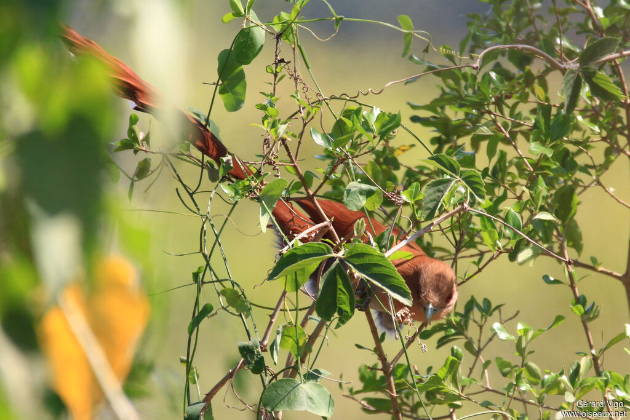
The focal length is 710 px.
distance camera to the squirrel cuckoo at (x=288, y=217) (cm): 58.1
